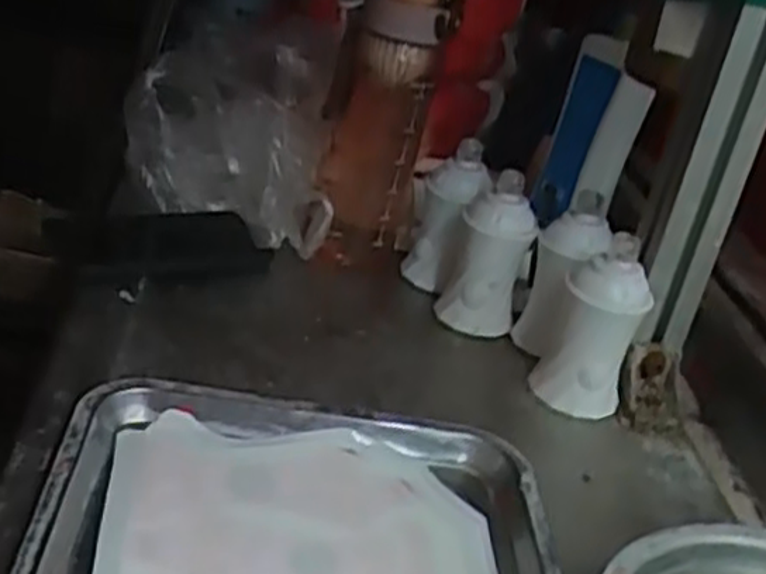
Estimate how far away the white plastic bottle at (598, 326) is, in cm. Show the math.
Edge pixels: (631, 235), (564, 414)
Real span ≈ 12.7 cm
Apparent span = √((631 − 564)² + (414 − 235)²) = 191 px
Focal length ≈ 950 px
Distance = focal length × real span ÷ apparent span = 950 × 12.7 ÷ 191 = 63.2 cm
